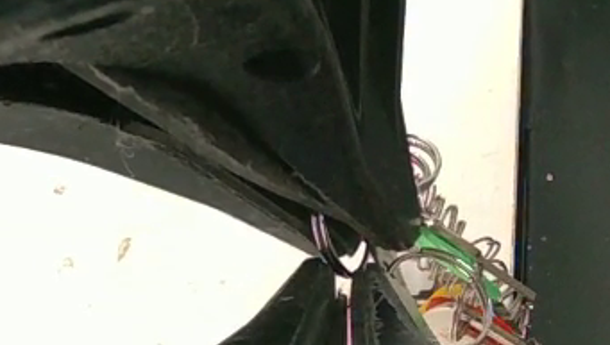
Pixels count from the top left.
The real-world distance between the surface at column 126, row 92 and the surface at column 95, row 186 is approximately 0.273 meters.
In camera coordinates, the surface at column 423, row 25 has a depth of 0.363 meters.
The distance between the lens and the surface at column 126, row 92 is 0.077 meters.
